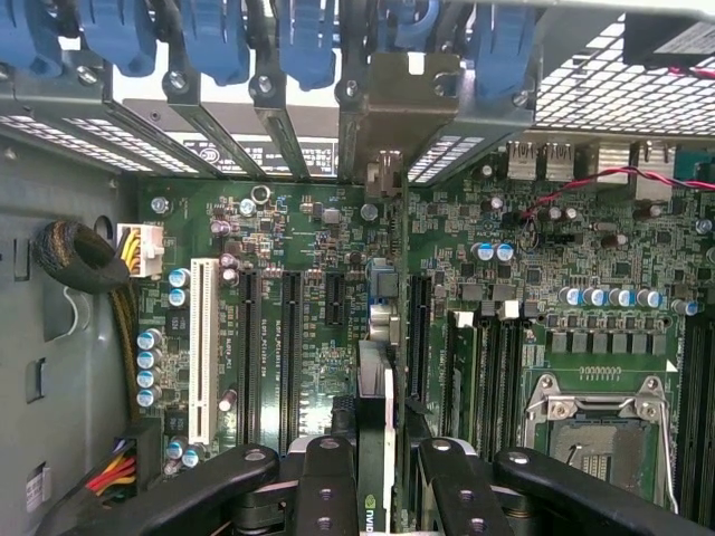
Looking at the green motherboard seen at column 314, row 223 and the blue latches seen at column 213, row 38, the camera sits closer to the blue latches.
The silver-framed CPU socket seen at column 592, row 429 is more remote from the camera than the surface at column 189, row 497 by 143 millimetres.
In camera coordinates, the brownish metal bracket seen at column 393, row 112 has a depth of 101 millimetres.
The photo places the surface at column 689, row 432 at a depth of 225 millimetres.
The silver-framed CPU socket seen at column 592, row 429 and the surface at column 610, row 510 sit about 167 millimetres from each other.
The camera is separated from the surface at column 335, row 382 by 217 millimetres.
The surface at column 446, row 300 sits 217 millimetres from the camera.
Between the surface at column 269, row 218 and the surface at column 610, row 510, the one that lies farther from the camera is the surface at column 269, row 218.
